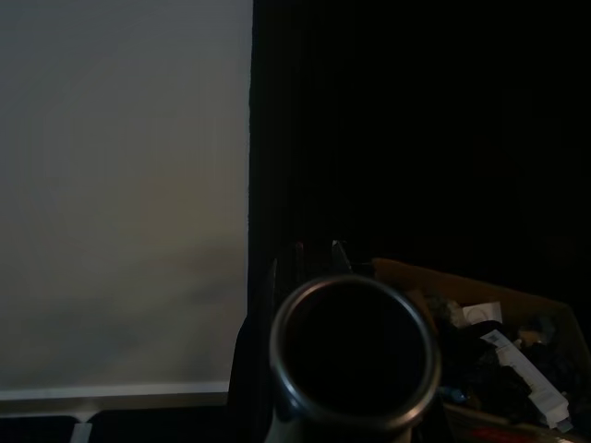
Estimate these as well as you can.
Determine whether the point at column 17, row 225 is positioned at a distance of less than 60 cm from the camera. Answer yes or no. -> Yes.
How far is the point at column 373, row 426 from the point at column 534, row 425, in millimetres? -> ~623 mm
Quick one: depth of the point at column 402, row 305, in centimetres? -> It's 7.0 cm away.
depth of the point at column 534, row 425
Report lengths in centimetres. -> The point at column 534, row 425 sits about 53.2 cm away.
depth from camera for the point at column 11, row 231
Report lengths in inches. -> It's about 16.1 in away.
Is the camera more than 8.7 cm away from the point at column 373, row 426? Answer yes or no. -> No.
